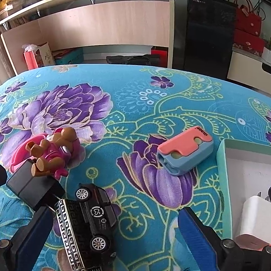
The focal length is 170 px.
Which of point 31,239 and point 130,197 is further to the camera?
point 130,197

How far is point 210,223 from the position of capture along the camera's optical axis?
13.7 cm

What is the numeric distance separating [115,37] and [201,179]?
1.411 meters

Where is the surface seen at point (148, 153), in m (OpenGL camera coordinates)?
(0.016, -0.022, -0.199)

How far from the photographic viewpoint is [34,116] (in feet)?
0.830

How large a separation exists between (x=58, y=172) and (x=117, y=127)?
10.7 cm

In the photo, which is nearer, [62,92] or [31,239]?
[31,239]

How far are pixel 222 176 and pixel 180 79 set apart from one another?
220 millimetres

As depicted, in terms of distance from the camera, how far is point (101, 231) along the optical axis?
4.24 inches

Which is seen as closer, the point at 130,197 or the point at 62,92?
the point at 130,197

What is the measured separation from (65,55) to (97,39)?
12.73 inches

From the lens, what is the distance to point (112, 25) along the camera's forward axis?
45.90 inches

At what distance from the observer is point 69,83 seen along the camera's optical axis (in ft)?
1.085

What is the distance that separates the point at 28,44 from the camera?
3.626 feet

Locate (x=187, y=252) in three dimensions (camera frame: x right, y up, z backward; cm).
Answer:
(5.0, -9.9, -11.8)

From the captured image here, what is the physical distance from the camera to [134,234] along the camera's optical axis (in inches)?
5.19

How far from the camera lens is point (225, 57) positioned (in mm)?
981

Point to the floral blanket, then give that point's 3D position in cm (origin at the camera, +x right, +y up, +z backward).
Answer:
(142,105), at (1.1, 4.6, -25.8)
